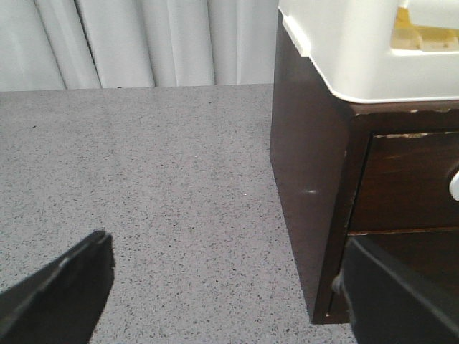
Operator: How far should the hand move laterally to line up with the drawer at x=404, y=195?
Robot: 11.1 centimeters right
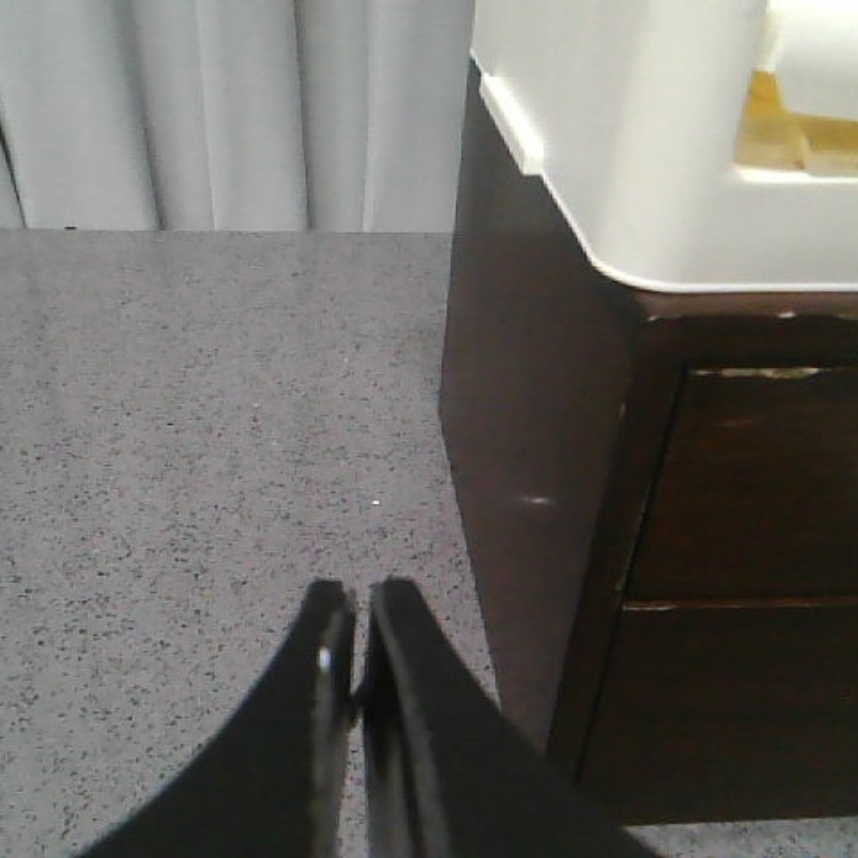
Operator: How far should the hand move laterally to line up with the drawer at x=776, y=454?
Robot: 10.3 centimeters right
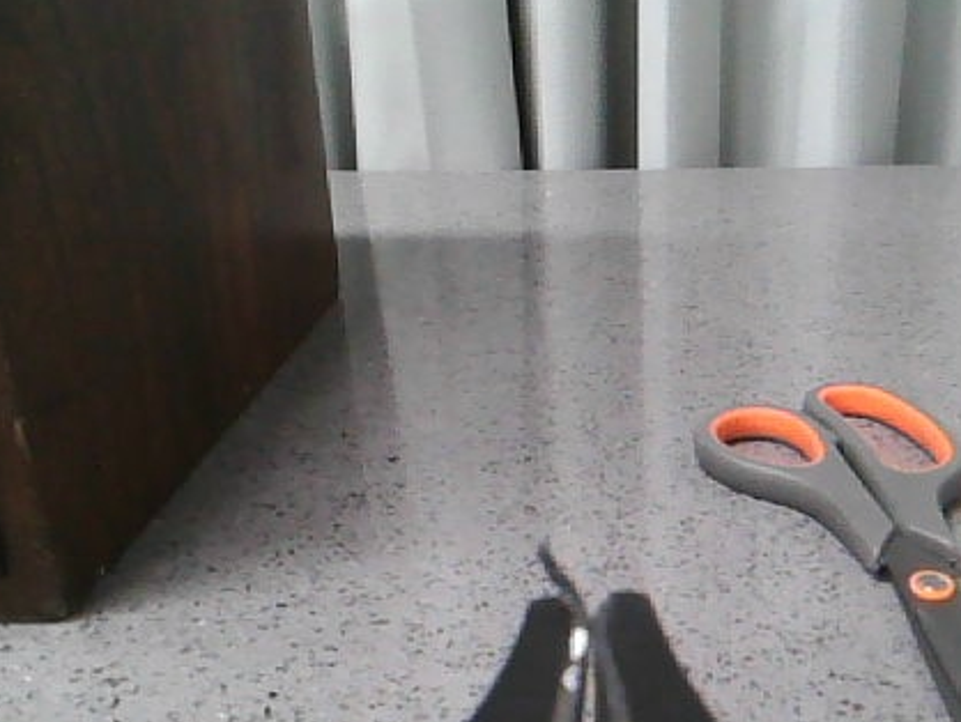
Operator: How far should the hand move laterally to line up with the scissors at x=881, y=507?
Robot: 8.2 centimeters right
